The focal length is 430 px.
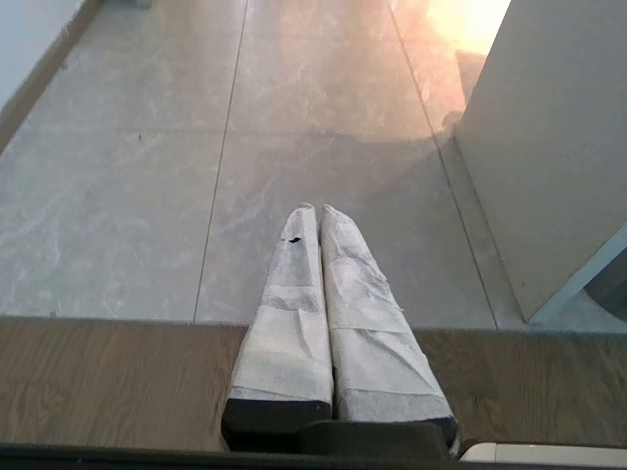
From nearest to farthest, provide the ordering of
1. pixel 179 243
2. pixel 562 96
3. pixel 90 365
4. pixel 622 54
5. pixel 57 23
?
pixel 622 54 < pixel 90 365 < pixel 562 96 < pixel 179 243 < pixel 57 23

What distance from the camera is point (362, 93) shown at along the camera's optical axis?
4.597 ft

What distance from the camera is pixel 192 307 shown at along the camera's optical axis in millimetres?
841

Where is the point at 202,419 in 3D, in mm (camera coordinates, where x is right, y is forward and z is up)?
(-191, 705, -316)

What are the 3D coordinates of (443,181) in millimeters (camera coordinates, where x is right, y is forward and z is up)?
(337, 1153, 140)

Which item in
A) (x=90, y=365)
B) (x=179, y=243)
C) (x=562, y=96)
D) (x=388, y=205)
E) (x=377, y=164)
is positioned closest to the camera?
(x=90, y=365)

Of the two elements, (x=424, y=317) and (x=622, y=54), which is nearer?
(x=622, y=54)

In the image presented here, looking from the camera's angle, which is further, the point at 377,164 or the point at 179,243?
the point at 377,164

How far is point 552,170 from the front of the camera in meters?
0.824

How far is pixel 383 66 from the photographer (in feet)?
4.972

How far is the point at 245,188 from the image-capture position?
1073 mm

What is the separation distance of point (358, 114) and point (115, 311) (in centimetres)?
90.0

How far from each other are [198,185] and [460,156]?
72.6 cm

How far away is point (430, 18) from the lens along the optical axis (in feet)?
5.900

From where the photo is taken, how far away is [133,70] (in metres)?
1.390

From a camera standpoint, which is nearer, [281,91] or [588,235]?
[588,235]

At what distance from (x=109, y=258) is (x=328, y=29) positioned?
127.4 cm

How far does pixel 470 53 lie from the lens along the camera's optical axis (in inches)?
63.97

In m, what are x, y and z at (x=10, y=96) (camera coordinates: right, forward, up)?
(-0.857, 1.124, 0.392)

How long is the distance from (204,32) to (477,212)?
1.206m

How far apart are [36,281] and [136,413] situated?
37.7 cm

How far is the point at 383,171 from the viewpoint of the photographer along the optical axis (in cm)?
116.1

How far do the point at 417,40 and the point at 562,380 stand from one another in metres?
1.317
